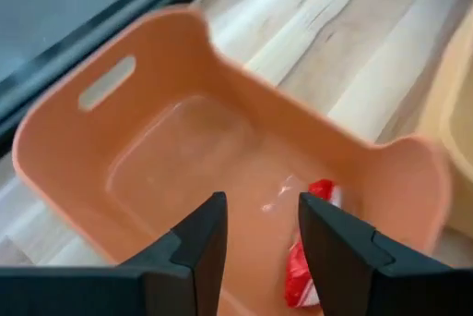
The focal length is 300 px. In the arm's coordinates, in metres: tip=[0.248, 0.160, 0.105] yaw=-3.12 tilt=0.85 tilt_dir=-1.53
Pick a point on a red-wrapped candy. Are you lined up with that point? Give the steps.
Red-wrapped candy: pixel (295, 277)
Going straight down, the gripper lands at: (255, 255)
Error right in the image ≈ 0.023 m
Error up in the image ≈ -0.016 m
Image right, in the arm's axes = (cos(yaw), sin(yaw)) = (cos(-3.12), sin(-3.12)) = (-1.000, -0.022)
Image up, in the arm's axes = (-sin(yaw), cos(yaw)) = (0.022, -1.000)
Move = error right × image right + error up × image up = 0.023 × (-1.000, -0.022) + (-0.016) × (0.022, -1.000) = (-0.023, 0.015) m
New position = tip + move = (0.248, 0.160) + (-0.023, 0.015) = (0.225, 0.175) m
Distance to move = √((-0.023)² + 0.015²) = 0.027 m
Lined up (within 0.02 m)? 0.027 ≥ 0.02, so no
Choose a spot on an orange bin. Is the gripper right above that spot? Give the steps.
Orange bin: pixel (124, 140)
Going straight down, the gripper lands at: (255, 255)
Error right in the image ≈ -0.099 m
Error up in the image ≈ 0.081 m
Image right, in the arm's axes = (cos(yaw), sin(yaw)) = (cos(-3.12), sin(-3.12)) = (-1.000, -0.022)
Image up, in the arm's axes = (-sin(yaw), cos(yaw)) = (0.022, -1.000)
Move = error right × image right + error up × image up = -0.099 × (-1.000, -0.022) + 0.081 × (0.022, -1.000) = (0.101, -0.079) m
New position = tip + move = (0.248, 0.160) + (0.101, -0.079) = (0.349, 0.081) m
Distance to move = √(0.101² + (-0.079)²) = 0.128 m
Lined up (within 0.02 m)? 0.128 ≥ 0.02, so no
